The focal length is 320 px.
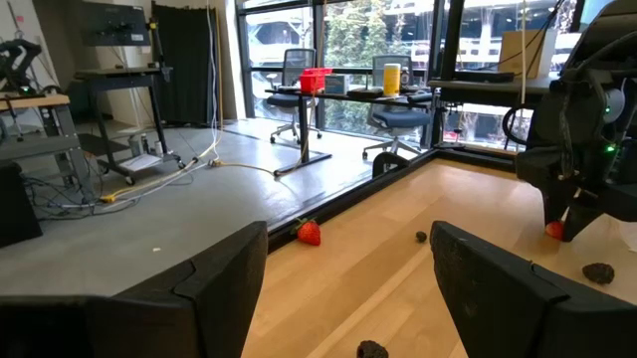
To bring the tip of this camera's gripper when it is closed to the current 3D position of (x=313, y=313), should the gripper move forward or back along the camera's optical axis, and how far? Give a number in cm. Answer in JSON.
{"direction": "forward", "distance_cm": 20.3}

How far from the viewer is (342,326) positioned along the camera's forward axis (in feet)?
0.980

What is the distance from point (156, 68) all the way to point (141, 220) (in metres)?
1.280

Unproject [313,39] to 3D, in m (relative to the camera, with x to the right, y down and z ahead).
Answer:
(-0.101, -1.699, 3.806)

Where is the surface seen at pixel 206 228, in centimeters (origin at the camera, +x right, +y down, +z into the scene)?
(-71.7, 28.5, 200.5)

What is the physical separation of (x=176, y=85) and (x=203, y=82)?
0.332m

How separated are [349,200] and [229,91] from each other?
14.002 feet

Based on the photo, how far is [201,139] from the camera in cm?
387.2

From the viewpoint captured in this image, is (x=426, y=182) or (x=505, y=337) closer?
(x=505, y=337)

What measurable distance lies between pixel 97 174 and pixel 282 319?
10.167 feet

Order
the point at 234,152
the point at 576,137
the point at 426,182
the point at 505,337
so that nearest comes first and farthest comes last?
the point at 505,337
the point at 576,137
the point at 426,182
the point at 234,152

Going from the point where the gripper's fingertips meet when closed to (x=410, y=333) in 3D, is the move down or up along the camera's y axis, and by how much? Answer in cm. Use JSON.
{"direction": "down", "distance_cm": 11.9}

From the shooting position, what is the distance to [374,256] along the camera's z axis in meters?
0.407

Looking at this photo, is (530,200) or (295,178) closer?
(530,200)

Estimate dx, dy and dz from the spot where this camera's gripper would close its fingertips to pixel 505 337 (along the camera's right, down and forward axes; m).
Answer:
(0.030, 0.015, -0.040)

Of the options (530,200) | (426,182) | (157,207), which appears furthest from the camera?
(157,207)

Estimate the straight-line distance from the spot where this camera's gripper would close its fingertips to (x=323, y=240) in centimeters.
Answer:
33.8

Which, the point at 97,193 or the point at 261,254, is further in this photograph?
the point at 97,193

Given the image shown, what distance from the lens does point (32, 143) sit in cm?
202.5

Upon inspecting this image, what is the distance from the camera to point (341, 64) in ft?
12.166

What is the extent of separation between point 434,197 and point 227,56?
4.276 metres

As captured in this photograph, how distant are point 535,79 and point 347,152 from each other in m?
2.418

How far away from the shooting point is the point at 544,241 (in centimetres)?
44.0

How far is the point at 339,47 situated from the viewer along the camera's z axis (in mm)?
3666

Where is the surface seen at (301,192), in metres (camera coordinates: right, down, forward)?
(-0.158, 0.076, 2.494)

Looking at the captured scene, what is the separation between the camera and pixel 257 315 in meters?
0.309

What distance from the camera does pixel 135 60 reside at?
2.729 m
